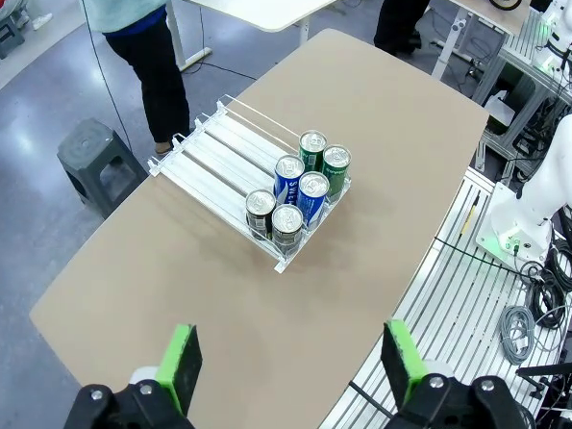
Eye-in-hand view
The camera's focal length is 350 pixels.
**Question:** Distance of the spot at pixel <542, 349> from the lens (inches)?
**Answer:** 27.8 in

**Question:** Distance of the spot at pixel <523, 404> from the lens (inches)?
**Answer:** 25.1 in

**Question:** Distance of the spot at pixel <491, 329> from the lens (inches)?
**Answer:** 29.2 in

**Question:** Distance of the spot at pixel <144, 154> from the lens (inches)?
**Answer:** 72.7 in

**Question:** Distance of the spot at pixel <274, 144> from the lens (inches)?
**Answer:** 31.2 in

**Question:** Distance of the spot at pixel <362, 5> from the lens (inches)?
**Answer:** 107.3 in

